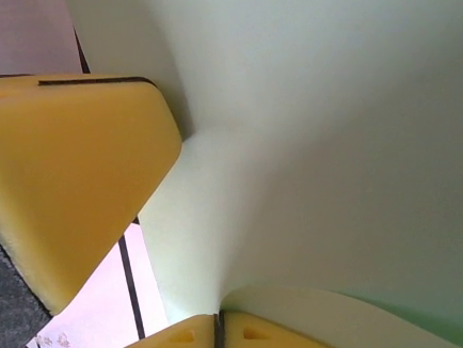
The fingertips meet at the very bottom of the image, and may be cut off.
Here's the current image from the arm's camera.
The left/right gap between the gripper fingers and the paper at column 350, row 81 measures 0.02 metres to the right.
